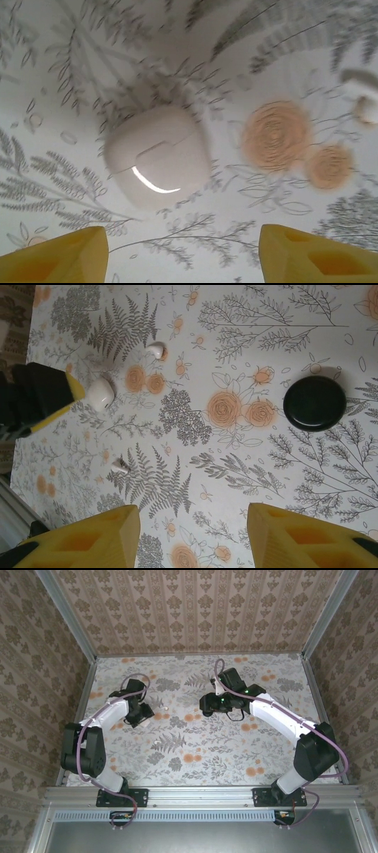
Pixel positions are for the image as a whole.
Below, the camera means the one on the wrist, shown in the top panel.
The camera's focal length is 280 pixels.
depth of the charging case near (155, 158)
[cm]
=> 12.0 centimeters
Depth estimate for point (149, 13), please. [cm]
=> 12.2 centimeters
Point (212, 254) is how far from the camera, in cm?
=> 16.5 centimeters
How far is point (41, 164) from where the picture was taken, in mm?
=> 131 millimeters
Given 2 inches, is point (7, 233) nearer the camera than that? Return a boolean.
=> False
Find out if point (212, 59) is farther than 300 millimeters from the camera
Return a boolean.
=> False
